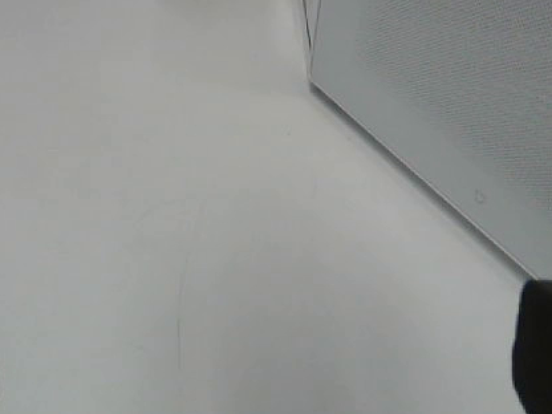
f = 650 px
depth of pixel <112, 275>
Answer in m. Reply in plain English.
From the lens, pixel <112, 275> is about 0.424 m away.
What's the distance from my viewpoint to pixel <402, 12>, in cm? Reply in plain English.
Along the camera's viewing axis, pixel <402, 12> is 41.4 cm out.
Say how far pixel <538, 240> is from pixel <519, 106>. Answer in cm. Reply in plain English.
Straight-line distance, pixel <538, 240> to pixel <519, 106>: 8.8 cm.
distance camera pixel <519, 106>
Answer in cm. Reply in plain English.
Pixel <519, 106> sits 37.3 cm from the camera.
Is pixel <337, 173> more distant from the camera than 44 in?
no
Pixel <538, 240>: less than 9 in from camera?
no
